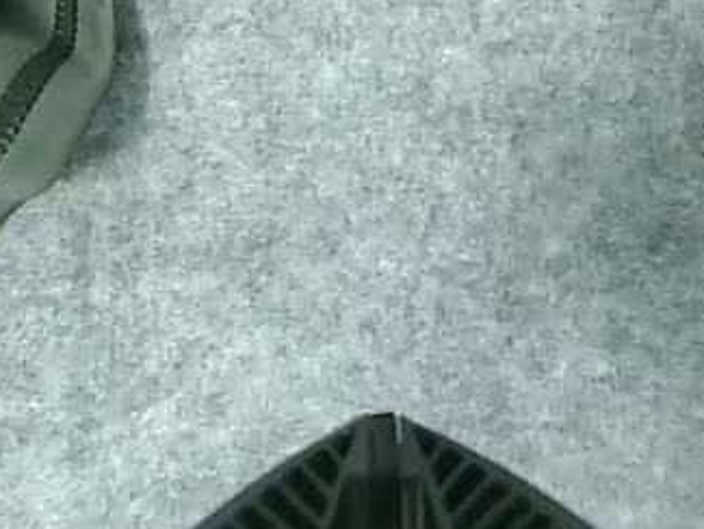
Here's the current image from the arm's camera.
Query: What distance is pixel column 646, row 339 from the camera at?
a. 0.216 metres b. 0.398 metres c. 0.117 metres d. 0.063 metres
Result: a. 0.216 metres
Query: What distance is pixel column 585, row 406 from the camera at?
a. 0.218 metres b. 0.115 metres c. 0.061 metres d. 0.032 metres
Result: a. 0.218 metres
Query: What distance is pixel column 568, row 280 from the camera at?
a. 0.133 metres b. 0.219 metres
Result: b. 0.219 metres
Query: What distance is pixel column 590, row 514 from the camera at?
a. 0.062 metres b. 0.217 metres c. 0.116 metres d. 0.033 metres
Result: b. 0.217 metres
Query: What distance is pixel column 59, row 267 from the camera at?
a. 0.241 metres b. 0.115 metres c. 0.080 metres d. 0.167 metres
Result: a. 0.241 metres
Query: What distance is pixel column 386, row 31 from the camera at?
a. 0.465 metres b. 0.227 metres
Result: b. 0.227 metres
